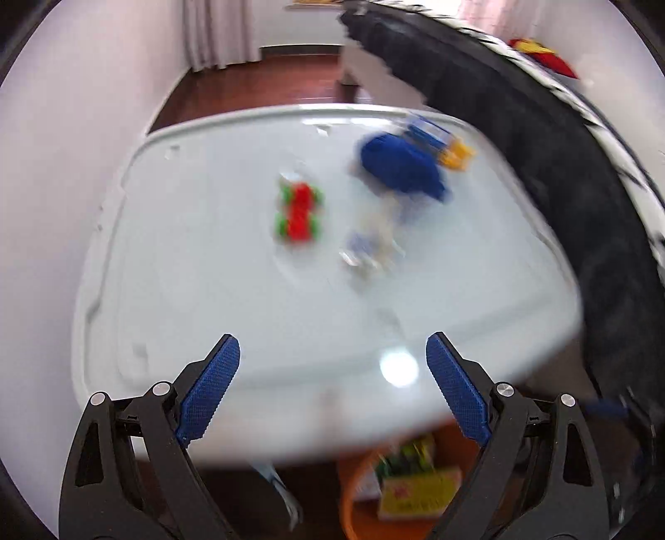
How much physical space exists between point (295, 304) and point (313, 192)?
0.414 ft

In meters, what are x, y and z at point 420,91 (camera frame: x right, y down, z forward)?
(0.233, -0.483, 0.538)

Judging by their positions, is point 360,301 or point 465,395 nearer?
point 465,395

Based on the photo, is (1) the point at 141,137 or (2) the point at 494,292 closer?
(2) the point at 494,292

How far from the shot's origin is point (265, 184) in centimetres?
27.6

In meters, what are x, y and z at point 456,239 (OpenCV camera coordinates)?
(0.141, -0.037, 0.271)

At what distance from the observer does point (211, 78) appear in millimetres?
1150

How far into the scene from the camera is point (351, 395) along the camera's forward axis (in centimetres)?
18.7

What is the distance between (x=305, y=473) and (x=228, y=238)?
0.789 feet

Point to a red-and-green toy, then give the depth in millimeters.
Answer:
(298,212), 253 millimeters

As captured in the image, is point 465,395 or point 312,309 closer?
point 465,395

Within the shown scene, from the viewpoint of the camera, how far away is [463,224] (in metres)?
0.284

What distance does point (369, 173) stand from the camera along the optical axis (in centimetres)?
30.1

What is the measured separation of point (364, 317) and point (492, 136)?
1.453ft

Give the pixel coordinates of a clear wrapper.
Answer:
(369, 245)

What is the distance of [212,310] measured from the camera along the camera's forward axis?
0.205 metres

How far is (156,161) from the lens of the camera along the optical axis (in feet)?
0.930

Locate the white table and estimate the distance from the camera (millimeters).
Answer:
(216,290), 214 millimeters

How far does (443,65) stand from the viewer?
41.4cm

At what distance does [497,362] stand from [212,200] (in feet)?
1.147

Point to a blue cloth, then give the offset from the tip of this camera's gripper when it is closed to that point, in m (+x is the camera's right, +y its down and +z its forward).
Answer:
(401, 168), offset (0.071, -0.143, 0.117)
